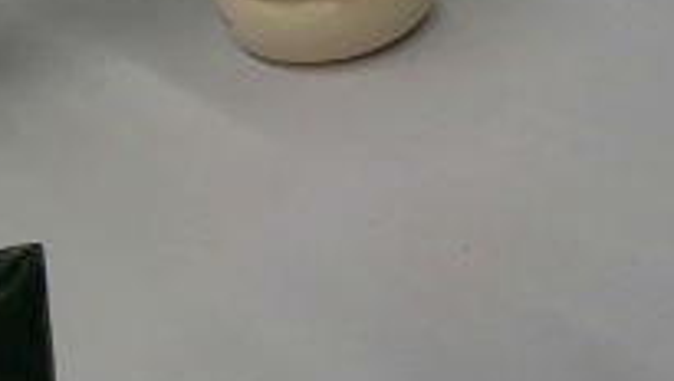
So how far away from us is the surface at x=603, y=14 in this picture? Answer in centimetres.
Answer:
Close to 31.7 centimetres.
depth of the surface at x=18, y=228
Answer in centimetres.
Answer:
Roughly 26.4 centimetres from the viewpoint.
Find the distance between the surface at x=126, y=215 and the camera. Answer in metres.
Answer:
Looks like 0.261 metres.
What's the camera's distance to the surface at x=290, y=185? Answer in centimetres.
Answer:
I'd estimate 26.0 centimetres.
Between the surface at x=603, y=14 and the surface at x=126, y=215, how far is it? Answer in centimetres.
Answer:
Best guess: 21.9 centimetres.
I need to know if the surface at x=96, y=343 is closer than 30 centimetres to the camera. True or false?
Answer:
true
